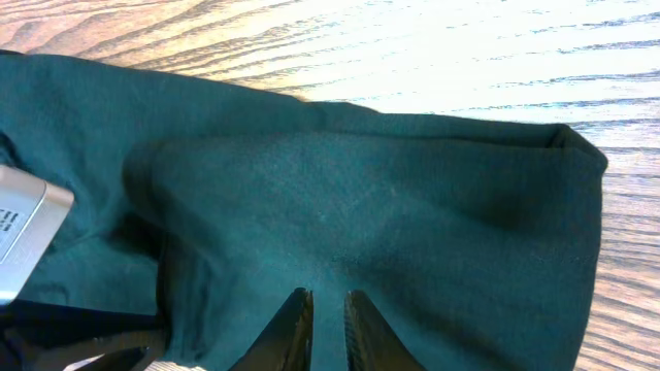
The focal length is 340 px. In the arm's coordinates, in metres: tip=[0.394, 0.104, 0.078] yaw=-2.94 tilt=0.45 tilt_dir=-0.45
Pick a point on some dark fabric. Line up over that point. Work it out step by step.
Dark fabric: at (285, 194)
Going straight down, the gripper lands at: (380, 236)
Error right in the picture ≈ -0.047 m
Error up in the picture ≈ 0.018 m
Picture right, in the arm's axes = (cos(yaw), sin(yaw)) = (cos(-2.94), sin(-2.94)) = (-0.980, -0.200)
Picture up, in the arm's axes = (-sin(yaw), cos(yaw)) = (0.200, -0.980)
Move = error right × picture right + error up × picture up = -0.047 × (-0.980, -0.200) + 0.018 × (0.200, -0.980) = (0.050, -0.008) m
New position = tip + move = (0.394, 0.104) + (0.050, -0.008) = (0.444, 0.096) m
Length of the move = √(0.050² + (-0.008)²) = 0.051 m
Already lined up (within 0.02 m)? 0.051 ≥ 0.02, so no
